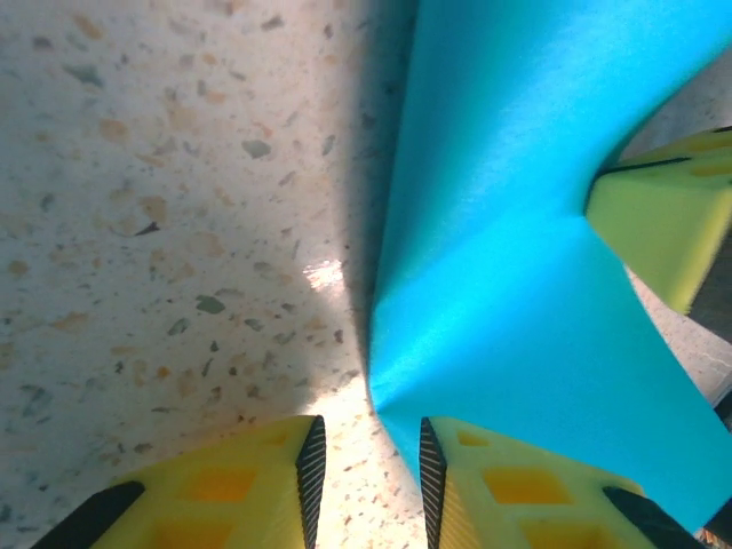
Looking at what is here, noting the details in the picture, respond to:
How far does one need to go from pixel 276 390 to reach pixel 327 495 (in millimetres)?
40

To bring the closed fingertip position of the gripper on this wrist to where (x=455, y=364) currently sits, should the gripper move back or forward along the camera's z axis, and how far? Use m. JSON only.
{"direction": "forward", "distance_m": 0.027}

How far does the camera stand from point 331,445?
4.14 inches

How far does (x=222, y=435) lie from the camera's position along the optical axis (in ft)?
0.28

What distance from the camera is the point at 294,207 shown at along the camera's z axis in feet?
0.25

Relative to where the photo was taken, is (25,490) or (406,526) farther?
(406,526)

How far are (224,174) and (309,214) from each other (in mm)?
17

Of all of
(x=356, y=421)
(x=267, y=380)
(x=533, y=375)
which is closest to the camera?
(x=267, y=380)

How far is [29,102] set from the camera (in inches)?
2.02

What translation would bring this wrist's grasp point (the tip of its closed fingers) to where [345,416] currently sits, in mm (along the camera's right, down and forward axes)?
(-6, -1, 11)

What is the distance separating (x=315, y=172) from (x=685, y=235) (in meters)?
0.09

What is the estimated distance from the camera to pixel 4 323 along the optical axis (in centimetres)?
5.8

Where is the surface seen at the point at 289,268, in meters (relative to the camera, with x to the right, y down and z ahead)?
(-0.014, -0.001, 0.080)

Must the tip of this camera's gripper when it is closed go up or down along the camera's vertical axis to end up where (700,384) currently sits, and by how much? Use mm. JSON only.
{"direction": "down", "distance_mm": 48}

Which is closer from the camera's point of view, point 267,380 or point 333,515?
point 267,380

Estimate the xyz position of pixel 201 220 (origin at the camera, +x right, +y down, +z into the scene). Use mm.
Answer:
(-25, -8, 68)

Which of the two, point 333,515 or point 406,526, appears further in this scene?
point 406,526

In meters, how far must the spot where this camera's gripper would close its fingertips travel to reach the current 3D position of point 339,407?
0.01

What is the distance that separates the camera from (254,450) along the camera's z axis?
7.3 centimetres

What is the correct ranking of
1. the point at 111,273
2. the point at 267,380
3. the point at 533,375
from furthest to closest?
the point at 533,375
the point at 267,380
the point at 111,273

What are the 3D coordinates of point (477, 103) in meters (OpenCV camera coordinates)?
(0.020, -0.031, 0.081)

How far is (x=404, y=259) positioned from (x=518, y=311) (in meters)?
0.05

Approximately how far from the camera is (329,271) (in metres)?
0.09

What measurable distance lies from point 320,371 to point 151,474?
0.04 metres

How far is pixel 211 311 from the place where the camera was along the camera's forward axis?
74 millimetres

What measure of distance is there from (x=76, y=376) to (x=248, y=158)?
0.04 m

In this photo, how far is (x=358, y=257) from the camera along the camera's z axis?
0.09 metres
